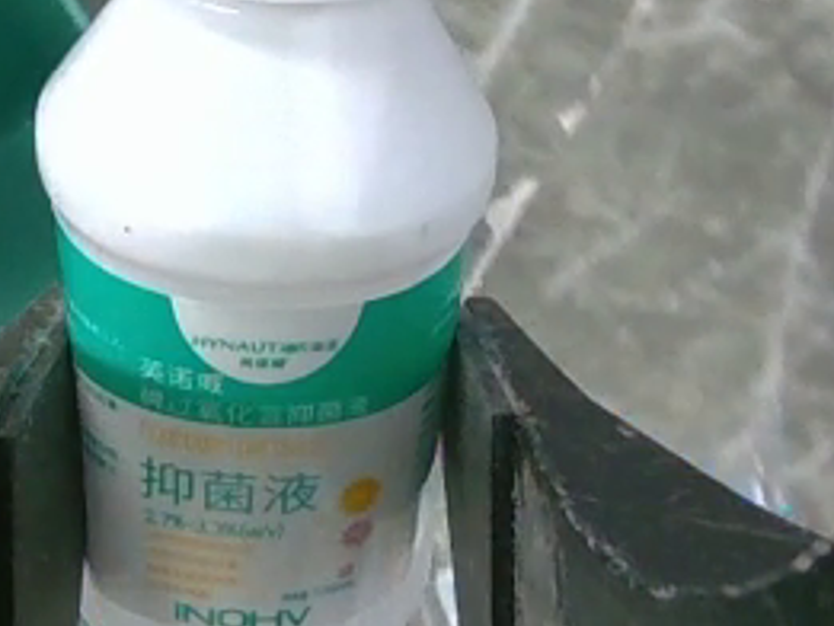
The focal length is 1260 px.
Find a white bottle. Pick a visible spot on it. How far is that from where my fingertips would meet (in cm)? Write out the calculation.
Where the fingertips would meet: pixel (304, 305), depth ≈ 14.9 cm
White bottle: pixel (266, 138), depth ≈ 10.7 cm
Ahead = object depth - fingertip depth = 10.7 - 14.9 = -4.2 cm
Right of the fingertips ≈ -0.2 cm
Down from the fingertips ≈ -1.9 cm
Total distance = √(ahead² + right² + down²) = √((-4.2)² + (-0.2)² + (-1.9)²) = 4.6 cm
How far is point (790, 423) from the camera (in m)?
0.367
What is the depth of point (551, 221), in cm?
39.7
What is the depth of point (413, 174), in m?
0.111
